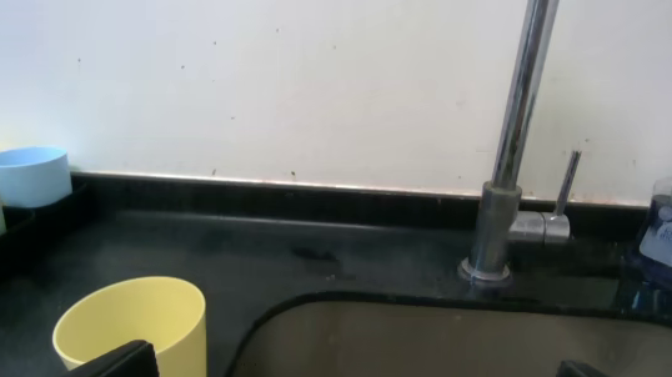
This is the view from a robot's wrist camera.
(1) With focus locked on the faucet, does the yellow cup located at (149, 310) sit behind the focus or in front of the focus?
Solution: In front of the focus.
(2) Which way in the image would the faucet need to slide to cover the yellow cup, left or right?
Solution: Left.
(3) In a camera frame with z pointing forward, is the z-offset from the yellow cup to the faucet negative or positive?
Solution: Positive.
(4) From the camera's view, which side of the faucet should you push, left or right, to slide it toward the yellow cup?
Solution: Right.
